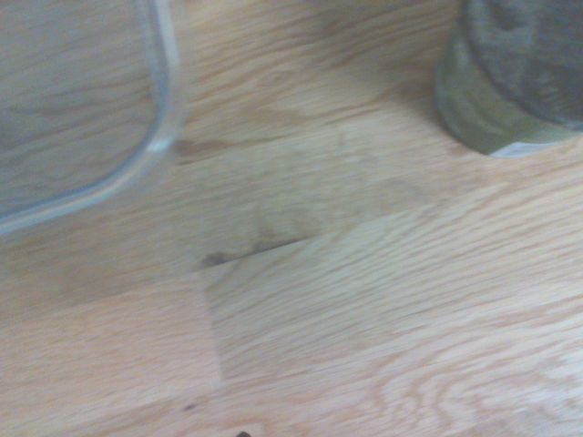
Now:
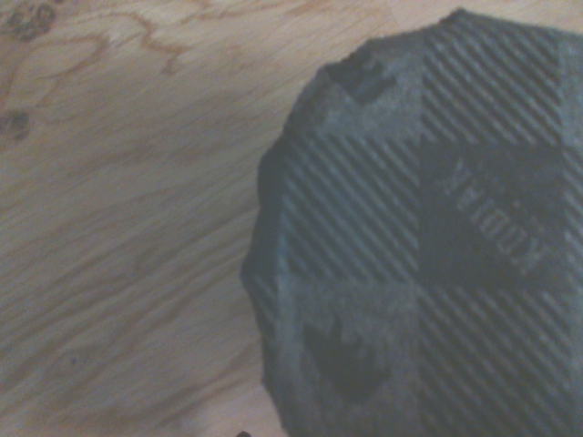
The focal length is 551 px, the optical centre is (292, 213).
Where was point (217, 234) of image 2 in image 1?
[341, 33]
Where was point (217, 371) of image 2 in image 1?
[332, 121]
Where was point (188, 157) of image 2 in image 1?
out of view
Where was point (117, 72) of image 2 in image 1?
out of view
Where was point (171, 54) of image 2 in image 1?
out of view
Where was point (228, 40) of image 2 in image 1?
out of view
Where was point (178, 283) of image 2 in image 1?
[312, 60]
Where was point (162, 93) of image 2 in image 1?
out of view
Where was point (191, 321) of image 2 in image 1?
[319, 86]
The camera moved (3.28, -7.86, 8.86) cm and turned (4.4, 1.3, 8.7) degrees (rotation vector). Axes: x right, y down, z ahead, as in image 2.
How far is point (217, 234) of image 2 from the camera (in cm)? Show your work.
Same point in image 1: (341, 33)
Lens distortion: small
Without the rotation = (341, 33) rotated by (-4.4, -1.3, -8.7) degrees = (304, 75)
Parallax in y = 75 - 234 = -159 px
Pixels from centre = 75 - 213 = -138 px
Depth = (focal length * move down - pixels from centre * move ahead) / parallax = (551 * (-7.86) - (-138) * 8.86) / (-159) = (-4330.86 - (-1222.68)) / (-159) = -3108.18 / (-159) = 19.5 cm
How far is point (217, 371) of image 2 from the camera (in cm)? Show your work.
Same point in image 1: (332, 121)
Lens distortion: small
Without the rotation = (332, 121) rotated by (-4.4, -1.3, -8.7) degrees = (308, 160)
Parallax in y = 160 - 371 = -211 px
Pixels from centre = 160 - 213 = -53 px
Depth = (focal length * move down - pixels from centre * move ahead) / parallax = (551 * (-7.86) - (-53) * 8.86) / (-211) = (-4330.86 - (-469.58)) / (-211) = -3861.28 / (-211) = 18.3 cm
